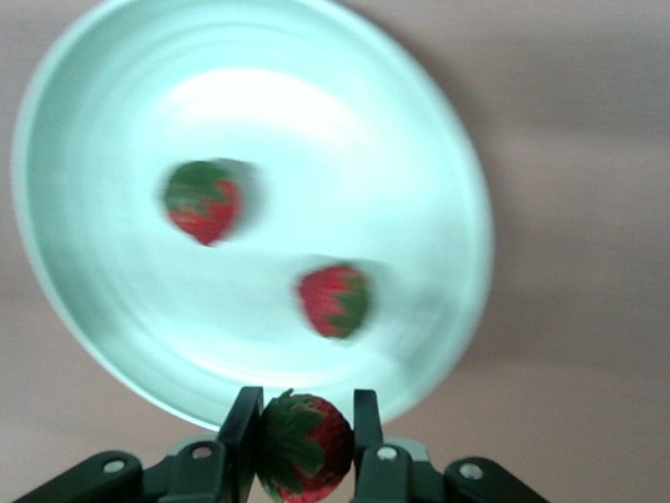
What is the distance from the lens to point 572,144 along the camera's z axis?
17.6 cm

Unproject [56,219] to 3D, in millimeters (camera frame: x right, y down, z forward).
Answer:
(-125, -15, 216)

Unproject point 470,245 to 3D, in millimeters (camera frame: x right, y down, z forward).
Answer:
(50, -2, 178)

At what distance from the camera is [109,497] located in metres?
0.10

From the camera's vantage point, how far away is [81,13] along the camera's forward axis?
0.20 meters

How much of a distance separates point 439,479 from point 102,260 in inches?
7.23

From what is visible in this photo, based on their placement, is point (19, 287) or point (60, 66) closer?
point (60, 66)

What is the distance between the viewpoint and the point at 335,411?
143 mm

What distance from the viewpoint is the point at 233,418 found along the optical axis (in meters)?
0.14

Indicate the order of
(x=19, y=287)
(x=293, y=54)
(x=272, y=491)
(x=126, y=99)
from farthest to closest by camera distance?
(x=19, y=287) > (x=126, y=99) > (x=293, y=54) > (x=272, y=491)

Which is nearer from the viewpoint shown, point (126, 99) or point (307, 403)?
point (307, 403)

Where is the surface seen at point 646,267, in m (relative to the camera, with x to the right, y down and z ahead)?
(0.122, 0.006, 0.187)

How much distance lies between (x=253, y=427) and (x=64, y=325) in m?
0.18

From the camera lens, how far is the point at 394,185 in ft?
0.62

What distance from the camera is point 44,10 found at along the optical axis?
0.658 feet

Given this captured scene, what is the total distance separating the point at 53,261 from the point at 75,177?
0.134ft

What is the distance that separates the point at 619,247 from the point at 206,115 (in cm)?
17.3

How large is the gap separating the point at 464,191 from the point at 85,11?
0.17 meters

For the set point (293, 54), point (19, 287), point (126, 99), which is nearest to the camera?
point (293, 54)

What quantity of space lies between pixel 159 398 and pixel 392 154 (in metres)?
0.16

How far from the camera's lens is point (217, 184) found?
18.7cm

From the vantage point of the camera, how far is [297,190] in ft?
0.66

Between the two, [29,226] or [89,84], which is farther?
[29,226]
